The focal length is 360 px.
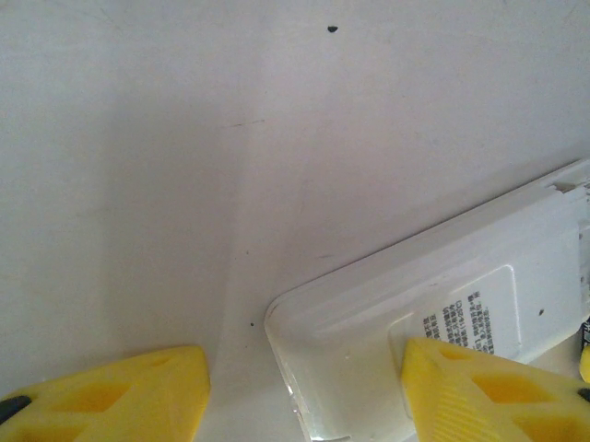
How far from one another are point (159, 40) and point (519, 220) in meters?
0.101

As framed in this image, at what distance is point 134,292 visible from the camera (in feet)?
0.266

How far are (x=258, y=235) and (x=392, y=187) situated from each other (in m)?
0.040

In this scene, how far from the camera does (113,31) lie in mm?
70

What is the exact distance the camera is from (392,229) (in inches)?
4.06

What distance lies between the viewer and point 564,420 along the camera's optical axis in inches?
2.25

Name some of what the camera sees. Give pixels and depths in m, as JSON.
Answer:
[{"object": "remote control", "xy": [369, 314], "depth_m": 0.084}]

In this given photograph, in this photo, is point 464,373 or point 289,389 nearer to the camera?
point 464,373

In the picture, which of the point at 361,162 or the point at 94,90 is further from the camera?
the point at 361,162

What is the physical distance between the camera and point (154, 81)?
7.5 centimetres

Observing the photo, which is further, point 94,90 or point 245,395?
point 245,395

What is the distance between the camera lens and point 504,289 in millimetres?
99

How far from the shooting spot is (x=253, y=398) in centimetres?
9.7

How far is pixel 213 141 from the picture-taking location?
8.1 centimetres

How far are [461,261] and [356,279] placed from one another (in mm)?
27

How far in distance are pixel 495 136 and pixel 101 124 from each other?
108 millimetres

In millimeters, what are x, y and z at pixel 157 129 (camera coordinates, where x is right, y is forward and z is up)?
(-29, 77, 19)

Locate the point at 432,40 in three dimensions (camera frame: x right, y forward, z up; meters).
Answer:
(0.037, 0.096, 0.048)
